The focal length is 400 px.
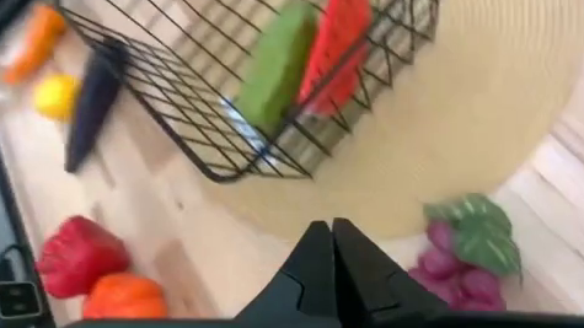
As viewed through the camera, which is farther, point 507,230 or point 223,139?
point 223,139

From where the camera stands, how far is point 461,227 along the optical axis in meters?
0.265

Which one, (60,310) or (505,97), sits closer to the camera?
(505,97)

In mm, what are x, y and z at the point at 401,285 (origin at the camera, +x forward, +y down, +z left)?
(68, 21, -19)

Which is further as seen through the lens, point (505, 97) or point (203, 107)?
point (203, 107)

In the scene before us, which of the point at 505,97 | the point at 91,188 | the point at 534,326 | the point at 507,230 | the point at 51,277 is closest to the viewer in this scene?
the point at 534,326

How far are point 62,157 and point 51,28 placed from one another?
190mm

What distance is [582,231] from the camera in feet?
0.855

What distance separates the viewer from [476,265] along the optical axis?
0.247 metres

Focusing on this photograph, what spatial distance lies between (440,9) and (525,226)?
18.8 centimetres

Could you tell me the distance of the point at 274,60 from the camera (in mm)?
338

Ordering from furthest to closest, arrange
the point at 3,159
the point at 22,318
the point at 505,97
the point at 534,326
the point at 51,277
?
the point at 3,159 → the point at 22,318 → the point at 51,277 → the point at 505,97 → the point at 534,326

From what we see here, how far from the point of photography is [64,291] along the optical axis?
1.120 ft

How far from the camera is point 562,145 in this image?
0.911ft

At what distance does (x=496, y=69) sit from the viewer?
0.307 m

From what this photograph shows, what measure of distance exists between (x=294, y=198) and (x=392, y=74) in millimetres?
135

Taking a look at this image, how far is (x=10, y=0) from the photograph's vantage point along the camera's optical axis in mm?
602

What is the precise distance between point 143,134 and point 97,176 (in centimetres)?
7.6

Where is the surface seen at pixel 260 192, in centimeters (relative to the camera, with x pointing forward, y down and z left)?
(36.2, 2.6, 2.9)

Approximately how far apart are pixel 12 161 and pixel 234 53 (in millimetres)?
351

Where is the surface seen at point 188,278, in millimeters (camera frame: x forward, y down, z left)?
(369, 108, 97)

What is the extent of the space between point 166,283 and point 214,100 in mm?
188

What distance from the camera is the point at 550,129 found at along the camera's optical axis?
283mm
